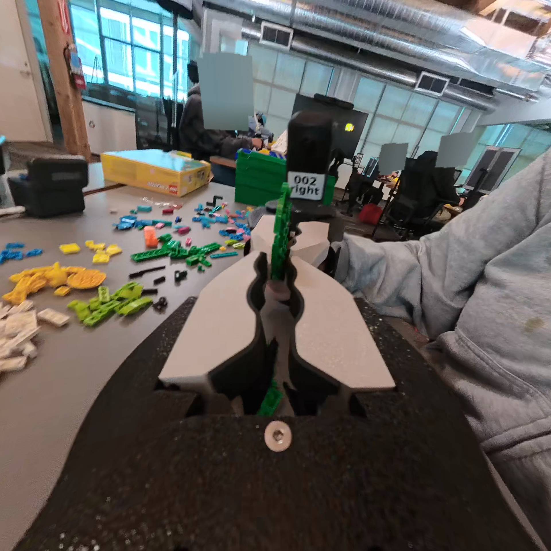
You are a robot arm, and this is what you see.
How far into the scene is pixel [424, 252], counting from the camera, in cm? Approximately 34.9 centimetres.
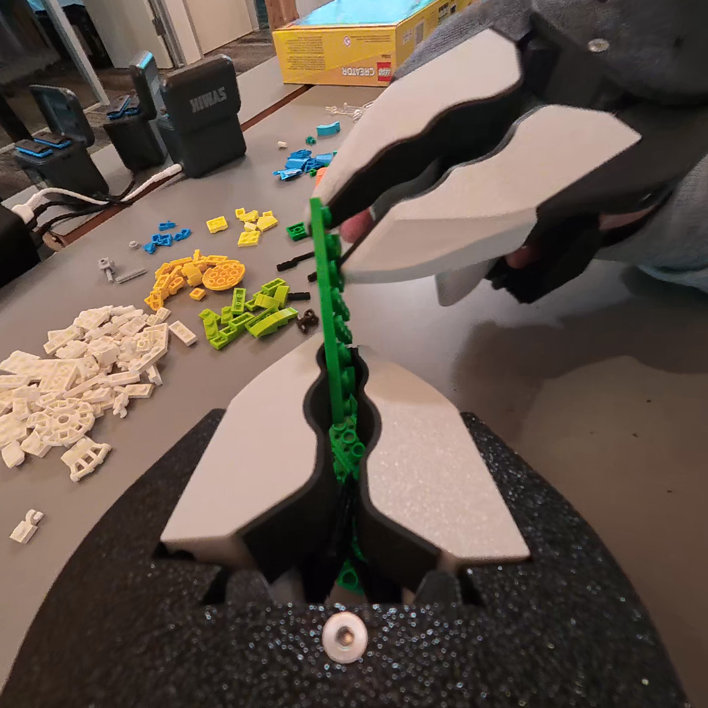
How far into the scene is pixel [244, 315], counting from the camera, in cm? Approximately 24.9 centimetres.
